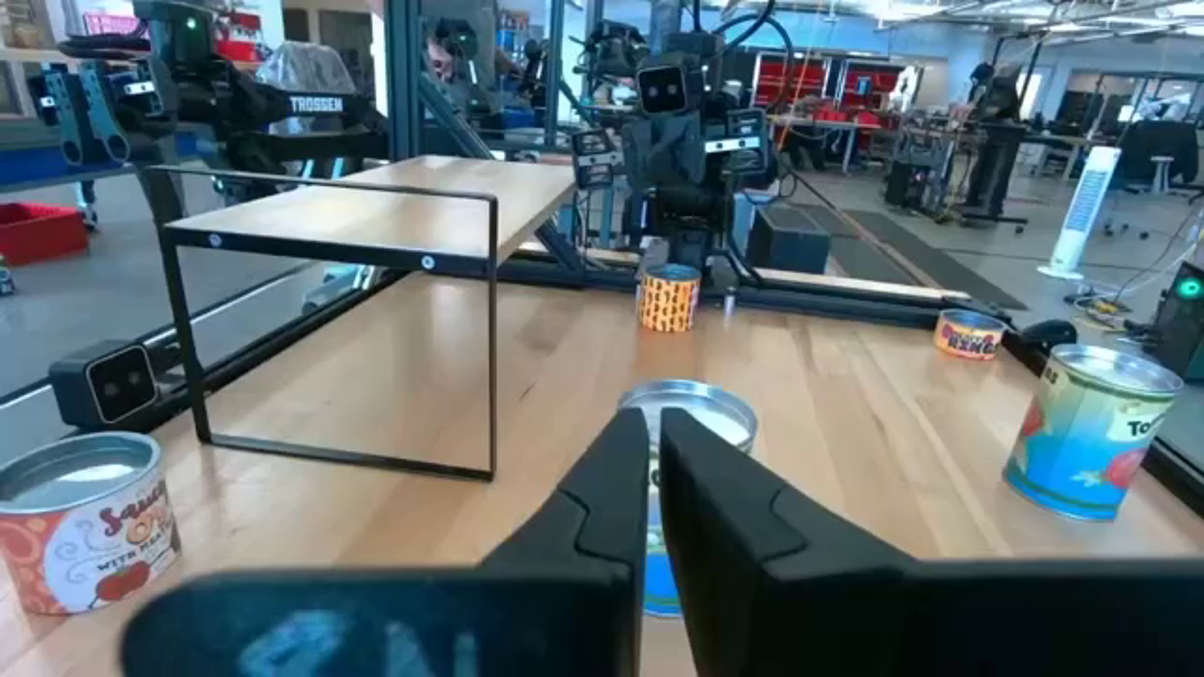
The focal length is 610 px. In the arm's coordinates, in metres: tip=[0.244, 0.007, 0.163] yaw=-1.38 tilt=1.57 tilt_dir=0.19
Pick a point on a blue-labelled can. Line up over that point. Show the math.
Blue-labelled can: at (1105, 395)
Spot straight below the gripper: below the image
Gap right in the image ≈ 0.302 m
Gap up in the image ≈ 0.237 m
Image right, in the arm's axes = (cos(yaw), sin(yaw)) = (cos(-1.38), sin(-1.38)) = (0.190, -0.982)
Image up, in the arm's axes = (-sin(yaw), cos(yaw)) = (0.982, 0.190)
Move = gap right * image right + gap up * image up = 0.302 * (0.190, -0.982) + 0.237 * (0.982, 0.190) = (0.290, -0.252) m
Goal = tip + move = (0.244, 0.007) + (0.290, -0.252) = (0.534, -0.245) m
Length of the move = sqrt(0.290^2 + (-0.252)^2) = 0.384 m
Lined up before the move (within 0.02 m)? 0.384 >= 0.02, so no
